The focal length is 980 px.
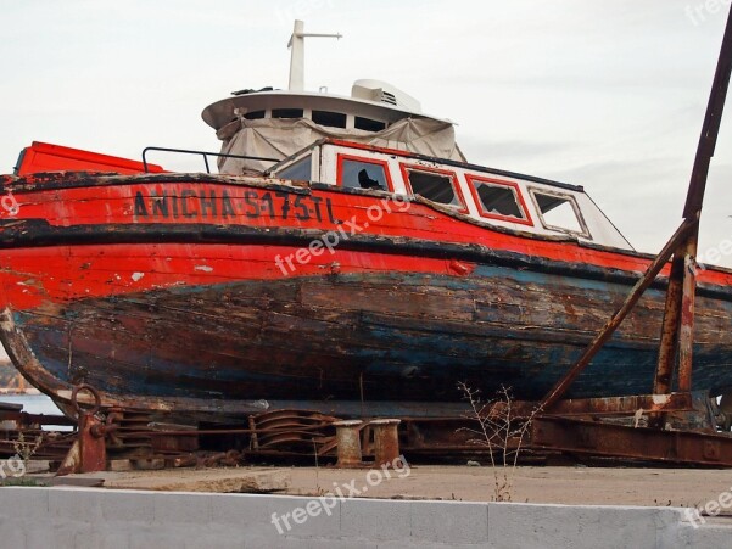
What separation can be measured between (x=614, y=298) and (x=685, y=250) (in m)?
2.17

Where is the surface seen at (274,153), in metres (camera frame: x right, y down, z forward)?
(-1.11, -1.47, 11.96)

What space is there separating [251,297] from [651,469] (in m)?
3.55

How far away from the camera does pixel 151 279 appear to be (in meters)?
8.27

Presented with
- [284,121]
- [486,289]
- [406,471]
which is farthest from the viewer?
[284,121]

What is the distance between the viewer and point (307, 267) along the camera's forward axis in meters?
8.52

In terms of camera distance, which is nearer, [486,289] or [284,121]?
[486,289]

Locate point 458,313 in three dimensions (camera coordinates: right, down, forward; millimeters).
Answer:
(855, 360, 9074)

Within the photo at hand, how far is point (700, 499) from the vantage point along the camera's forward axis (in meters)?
4.58

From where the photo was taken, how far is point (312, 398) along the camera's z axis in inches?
357

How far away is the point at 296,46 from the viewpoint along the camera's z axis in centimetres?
1448

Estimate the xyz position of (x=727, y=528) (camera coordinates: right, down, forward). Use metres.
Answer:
(1.27, 0.90, 3.45)

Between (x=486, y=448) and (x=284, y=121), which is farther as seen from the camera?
(x=284, y=121)

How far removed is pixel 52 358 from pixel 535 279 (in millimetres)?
4515

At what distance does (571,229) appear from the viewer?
35.7 feet

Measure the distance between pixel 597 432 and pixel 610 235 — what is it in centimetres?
431

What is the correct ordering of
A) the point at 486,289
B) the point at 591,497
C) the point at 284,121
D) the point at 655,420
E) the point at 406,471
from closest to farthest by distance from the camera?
the point at 591,497, the point at 406,471, the point at 655,420, the point at 486,289, the point at 284,121

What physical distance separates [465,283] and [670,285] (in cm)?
192

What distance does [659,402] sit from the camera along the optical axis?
7.59m

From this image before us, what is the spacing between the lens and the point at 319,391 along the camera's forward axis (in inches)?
355

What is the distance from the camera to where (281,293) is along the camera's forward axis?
8.47 metres

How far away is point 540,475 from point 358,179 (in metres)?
4.23
